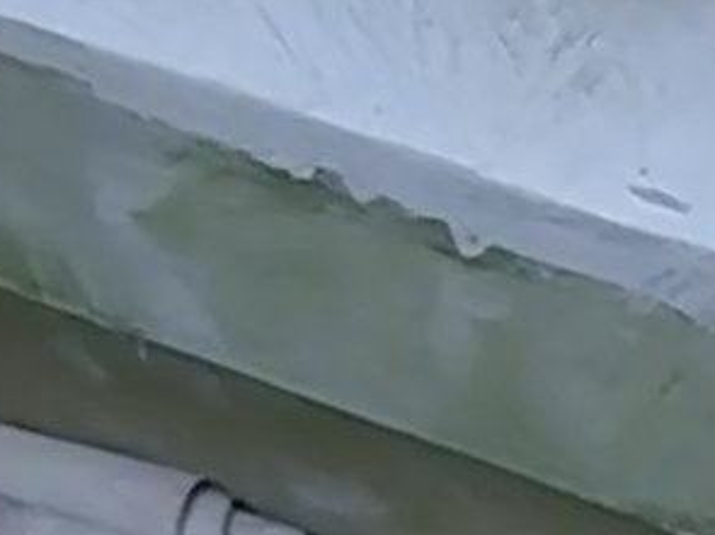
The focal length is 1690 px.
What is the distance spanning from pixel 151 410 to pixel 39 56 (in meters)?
0.24

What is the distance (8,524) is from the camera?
52.4 centimetres

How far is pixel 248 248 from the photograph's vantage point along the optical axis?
0.995 feet

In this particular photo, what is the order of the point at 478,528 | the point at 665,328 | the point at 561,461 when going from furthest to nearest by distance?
the point at 478,528, the point at 561,461, the point at 665,328

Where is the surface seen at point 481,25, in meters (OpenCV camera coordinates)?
(0.021, -0.041, 0.287)

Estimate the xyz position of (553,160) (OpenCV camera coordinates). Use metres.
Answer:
(0.031, -0.017, 0.266)

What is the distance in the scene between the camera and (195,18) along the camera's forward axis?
286 mm

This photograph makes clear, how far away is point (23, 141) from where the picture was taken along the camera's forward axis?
31.1 centimetres

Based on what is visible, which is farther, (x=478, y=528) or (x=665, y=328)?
(x=478, y=528)

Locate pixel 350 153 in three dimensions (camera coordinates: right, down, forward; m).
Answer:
(-0.001, -0.018, 0.275)

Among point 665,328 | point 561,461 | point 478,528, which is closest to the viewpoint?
point 665,328

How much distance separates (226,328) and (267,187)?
44 mm

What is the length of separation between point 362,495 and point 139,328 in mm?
183

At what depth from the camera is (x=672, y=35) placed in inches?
11.23

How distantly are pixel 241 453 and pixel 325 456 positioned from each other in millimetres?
29

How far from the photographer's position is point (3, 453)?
1.769 feet

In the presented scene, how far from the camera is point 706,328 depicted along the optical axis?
0.868ft

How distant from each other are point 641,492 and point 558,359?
0.03 metres

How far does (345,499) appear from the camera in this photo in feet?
1.68

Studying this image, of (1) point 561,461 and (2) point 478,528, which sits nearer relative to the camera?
(1) point 561,461

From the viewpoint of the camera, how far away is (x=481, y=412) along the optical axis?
12.21 inches

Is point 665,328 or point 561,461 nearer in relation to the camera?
point 665,328

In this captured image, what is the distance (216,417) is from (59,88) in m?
0.23
